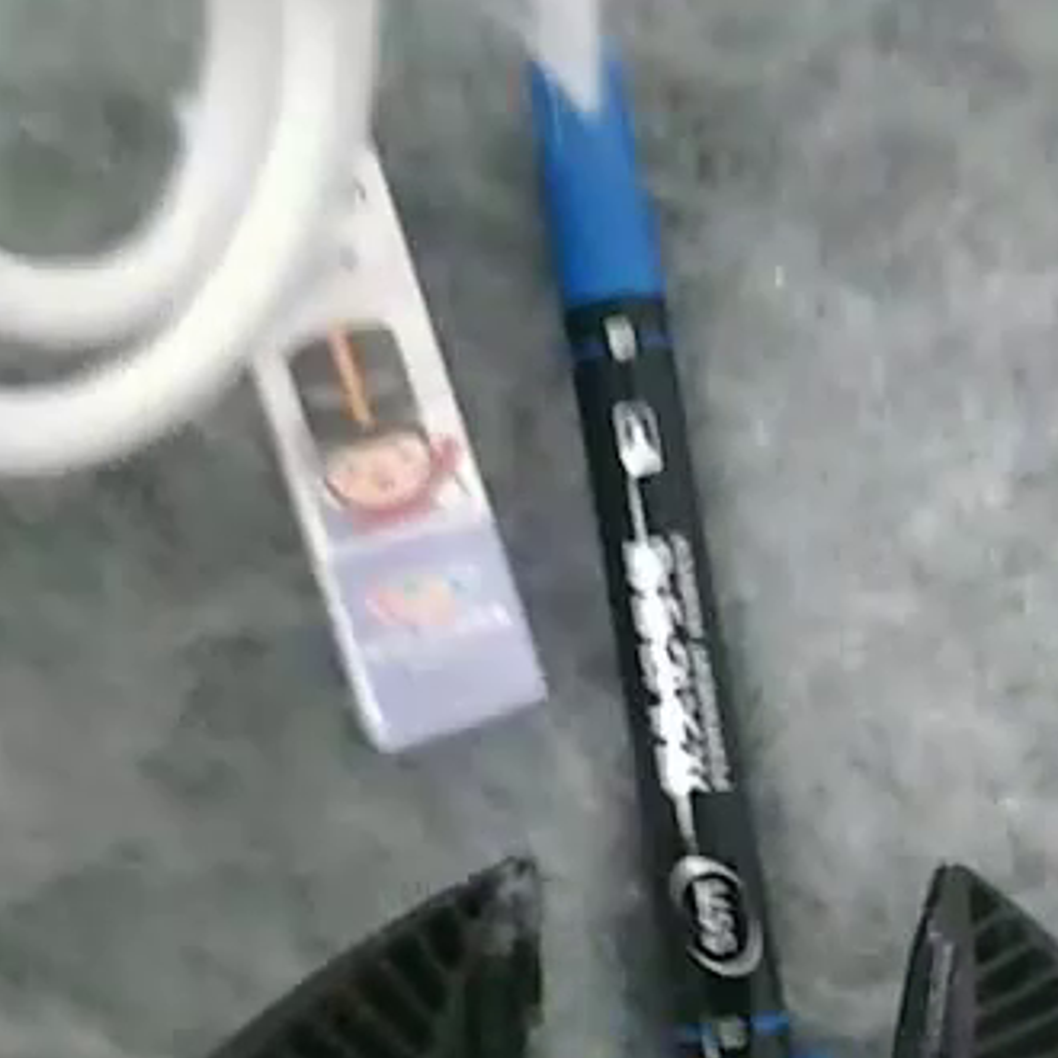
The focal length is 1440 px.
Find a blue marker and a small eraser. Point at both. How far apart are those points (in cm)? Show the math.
Blue marker: pixel (668, 681), depth ≈ 13.8 cm
Small eraser: pixel (395, 533), depth ≈ 13.2 cm
Offset across the image ≈ 2.8 cm
Depth offset = 13.8 − 13.2 = 0.6 cm
Distance = √(offset across the image² + depth offset²) = √(2.8² + 0.6²) = 2.9 cm
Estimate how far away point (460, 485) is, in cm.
13.3
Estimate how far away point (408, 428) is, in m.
0.133
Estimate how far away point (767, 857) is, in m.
0.147
